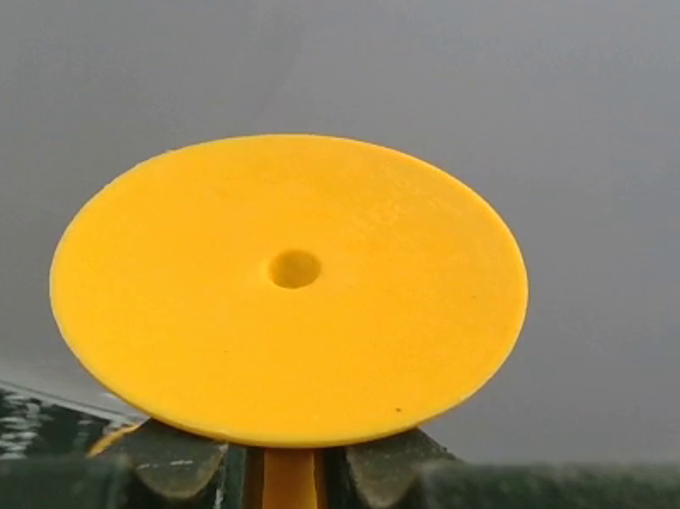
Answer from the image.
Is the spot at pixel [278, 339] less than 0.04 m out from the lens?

No.

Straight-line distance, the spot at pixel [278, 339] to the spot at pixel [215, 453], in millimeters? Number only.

21

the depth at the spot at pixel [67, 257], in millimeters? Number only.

104

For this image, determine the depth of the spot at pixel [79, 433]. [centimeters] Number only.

75.0

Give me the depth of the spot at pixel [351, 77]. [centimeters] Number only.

62.6

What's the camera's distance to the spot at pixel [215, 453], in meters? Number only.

0.080

